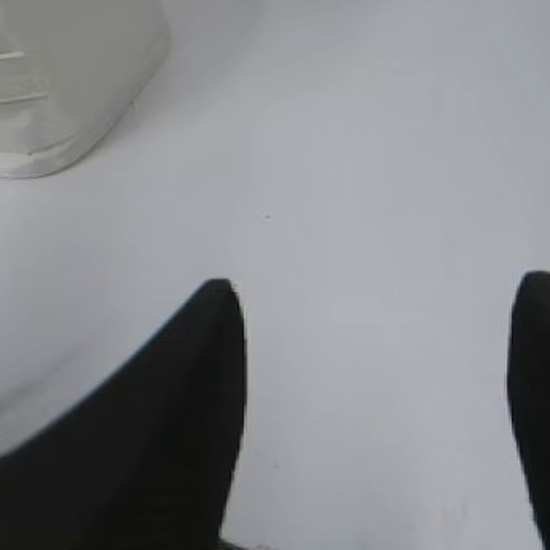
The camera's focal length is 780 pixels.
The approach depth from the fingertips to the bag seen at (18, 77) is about 243mm.
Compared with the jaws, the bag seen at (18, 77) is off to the left.
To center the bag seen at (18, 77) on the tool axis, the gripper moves 156mm to the left and 33mm down.
